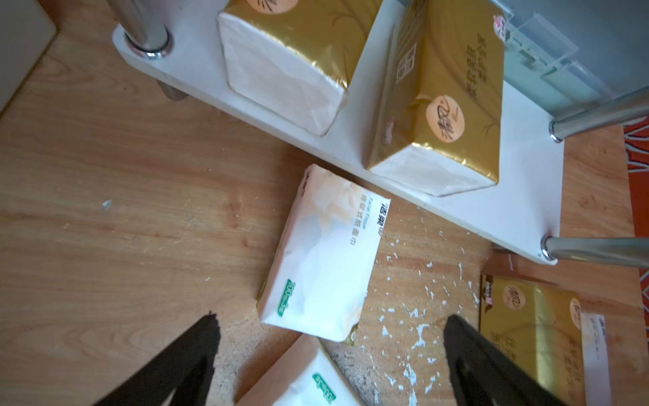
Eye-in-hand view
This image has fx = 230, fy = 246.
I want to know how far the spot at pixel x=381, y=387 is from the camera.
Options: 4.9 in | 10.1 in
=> 10.1 in
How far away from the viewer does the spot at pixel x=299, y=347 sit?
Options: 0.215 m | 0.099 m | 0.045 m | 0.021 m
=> 0.215 m
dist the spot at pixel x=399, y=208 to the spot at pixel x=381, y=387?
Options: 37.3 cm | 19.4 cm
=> 19.4 cm
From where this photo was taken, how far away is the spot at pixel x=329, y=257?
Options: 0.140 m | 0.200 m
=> 0.200 m
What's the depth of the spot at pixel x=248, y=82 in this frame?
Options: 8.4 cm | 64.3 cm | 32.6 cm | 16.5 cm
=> 16.5 cm
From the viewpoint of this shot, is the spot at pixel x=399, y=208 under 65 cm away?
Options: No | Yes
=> Yes
